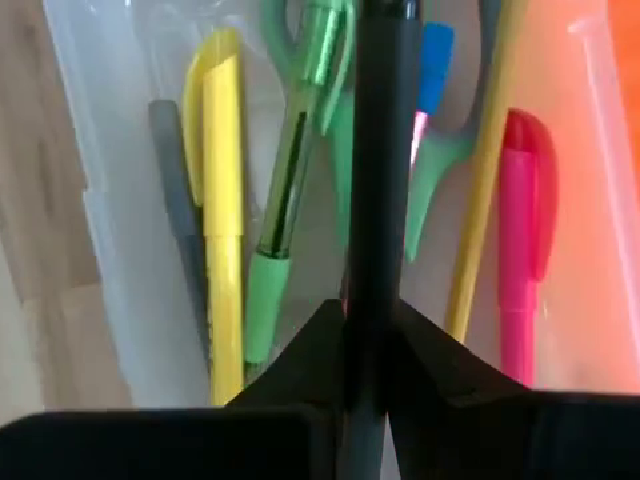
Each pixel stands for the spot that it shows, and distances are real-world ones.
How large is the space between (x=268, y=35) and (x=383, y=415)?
0.110 meters

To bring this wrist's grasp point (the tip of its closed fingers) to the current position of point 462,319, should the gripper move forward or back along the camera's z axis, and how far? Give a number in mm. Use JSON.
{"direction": "forward", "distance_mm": 19}

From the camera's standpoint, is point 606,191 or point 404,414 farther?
point 606,191

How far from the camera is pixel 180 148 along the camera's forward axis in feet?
0.435

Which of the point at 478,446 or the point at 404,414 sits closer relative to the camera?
the point at 478,446

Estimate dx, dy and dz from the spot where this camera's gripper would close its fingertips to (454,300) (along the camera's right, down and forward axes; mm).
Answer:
(31, 0, 21)

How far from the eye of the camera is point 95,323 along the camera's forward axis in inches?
5.60

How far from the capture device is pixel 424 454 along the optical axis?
6.8cm

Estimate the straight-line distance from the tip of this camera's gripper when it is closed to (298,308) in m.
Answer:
0.034

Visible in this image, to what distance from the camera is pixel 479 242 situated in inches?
5.10

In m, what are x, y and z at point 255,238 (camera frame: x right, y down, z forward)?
(-0.020, -0.001, 0.133)

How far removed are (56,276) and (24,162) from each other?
0.039m

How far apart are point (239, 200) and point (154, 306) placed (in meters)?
0.048

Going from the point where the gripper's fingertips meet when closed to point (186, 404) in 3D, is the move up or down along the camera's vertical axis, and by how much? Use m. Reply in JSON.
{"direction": "down", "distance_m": 0.037}

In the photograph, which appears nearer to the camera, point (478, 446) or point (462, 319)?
point (478, 446)

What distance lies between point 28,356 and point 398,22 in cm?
15.2

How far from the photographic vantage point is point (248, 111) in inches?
5.27

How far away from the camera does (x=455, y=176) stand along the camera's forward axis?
13.7 centimetres

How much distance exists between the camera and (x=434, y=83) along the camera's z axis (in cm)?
11.7

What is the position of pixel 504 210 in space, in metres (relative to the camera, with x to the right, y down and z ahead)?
(0.056, -0.009, 0.131)

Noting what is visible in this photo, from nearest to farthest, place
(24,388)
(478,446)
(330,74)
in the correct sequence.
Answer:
(478,446), (330,74), (24,388)

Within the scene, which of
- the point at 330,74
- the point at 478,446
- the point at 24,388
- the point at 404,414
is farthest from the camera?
the point at 24,388

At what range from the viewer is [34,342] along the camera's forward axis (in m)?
0.142

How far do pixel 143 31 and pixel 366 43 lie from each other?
95 millimetres

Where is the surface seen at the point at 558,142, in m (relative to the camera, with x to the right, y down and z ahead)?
(0.074, -0.030, 0.133)

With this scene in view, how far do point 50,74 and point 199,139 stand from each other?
0.187 feet

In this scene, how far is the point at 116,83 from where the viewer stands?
0.138m
